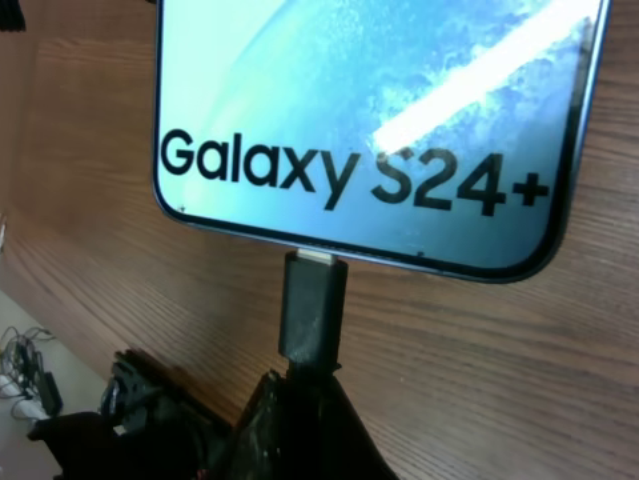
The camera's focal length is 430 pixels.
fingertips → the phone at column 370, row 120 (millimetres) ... 61
